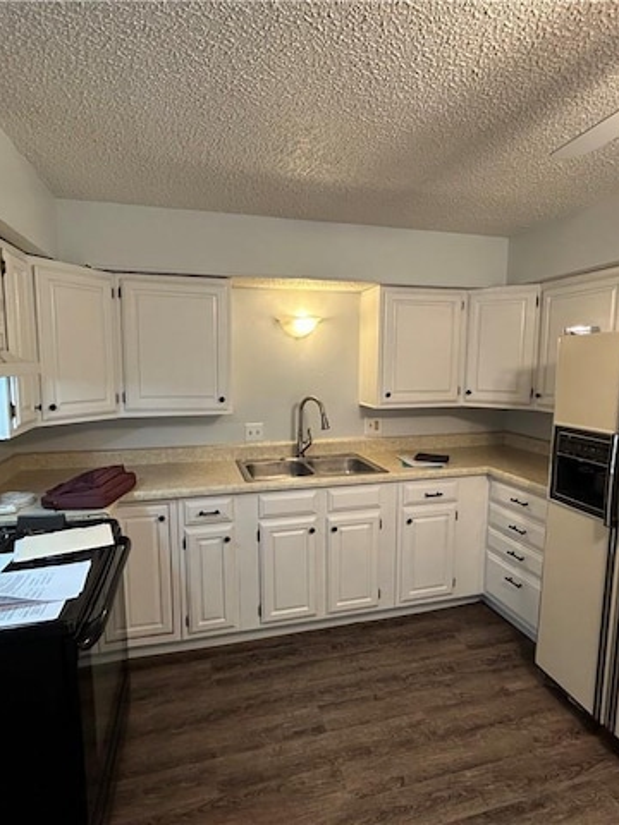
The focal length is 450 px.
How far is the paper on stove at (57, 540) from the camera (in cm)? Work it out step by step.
Endpoints: (12, 552), (113, 533)
Actual size ≈ 35.9 cm
Size in pixels = √((113 - 12)² + (552 - 533)²) = 103 px
Depth = focal length × actual size / size in pixels = 450 × 35.9 / 103 = 156.8 cm
